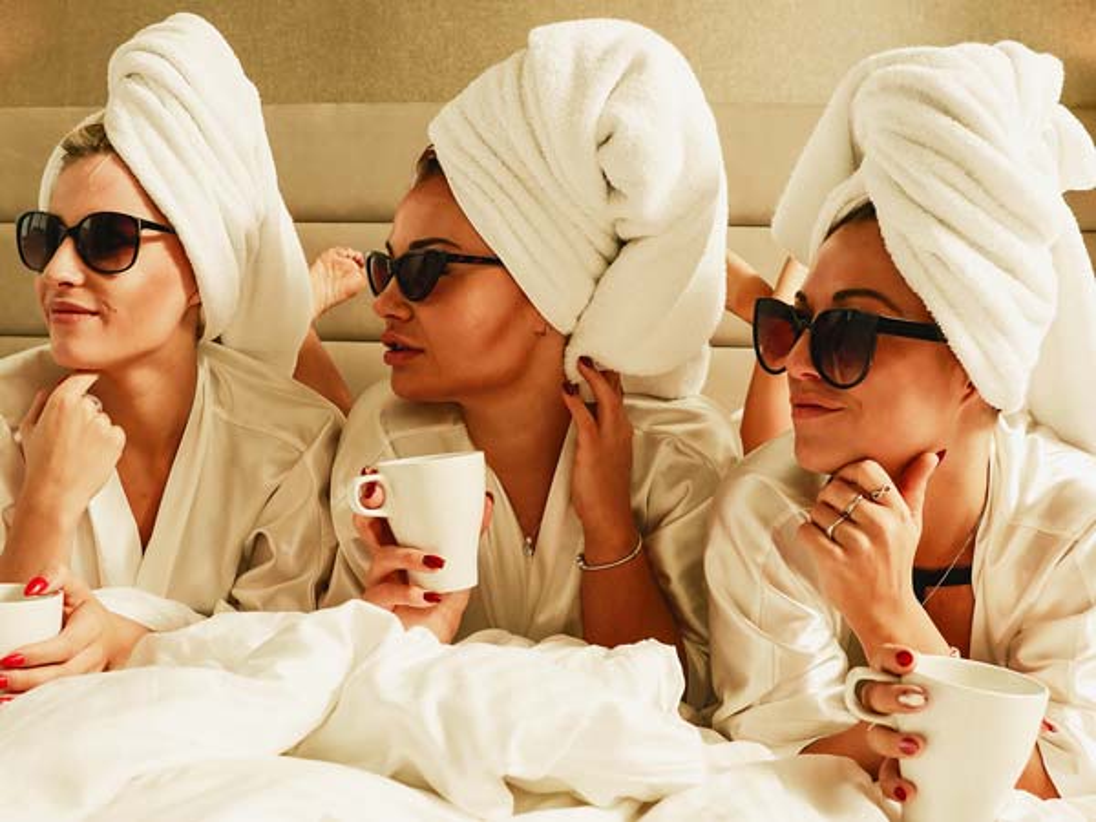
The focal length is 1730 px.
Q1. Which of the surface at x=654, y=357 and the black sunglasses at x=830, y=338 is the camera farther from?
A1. the surface at x=654, y=357

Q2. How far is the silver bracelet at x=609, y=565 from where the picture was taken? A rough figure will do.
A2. 137 centimetres

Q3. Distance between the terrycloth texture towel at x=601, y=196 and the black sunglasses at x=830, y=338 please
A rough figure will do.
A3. 24 centimetres

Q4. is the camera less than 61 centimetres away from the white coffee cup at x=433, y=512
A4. no

